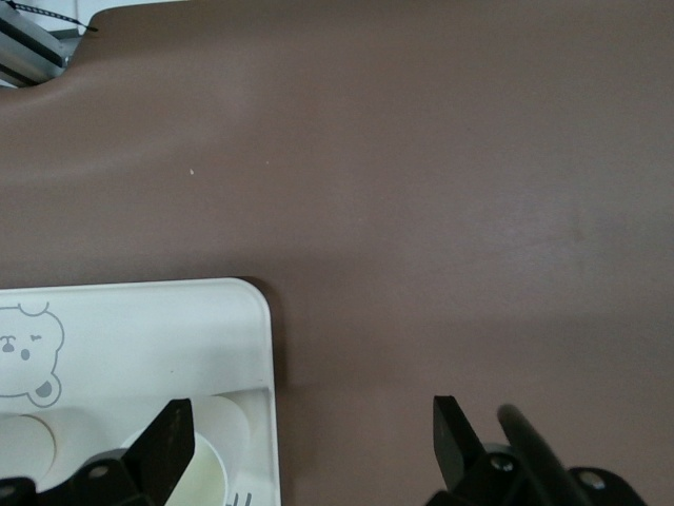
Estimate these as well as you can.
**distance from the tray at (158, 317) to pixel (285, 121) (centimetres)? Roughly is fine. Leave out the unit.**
19

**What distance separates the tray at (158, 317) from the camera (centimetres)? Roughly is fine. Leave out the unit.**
34

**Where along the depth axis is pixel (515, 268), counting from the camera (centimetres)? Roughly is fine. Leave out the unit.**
32

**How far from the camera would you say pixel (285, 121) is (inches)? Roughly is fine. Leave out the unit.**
13

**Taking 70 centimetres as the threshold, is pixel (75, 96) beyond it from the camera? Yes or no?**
No.

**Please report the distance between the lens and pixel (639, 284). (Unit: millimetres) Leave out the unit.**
308

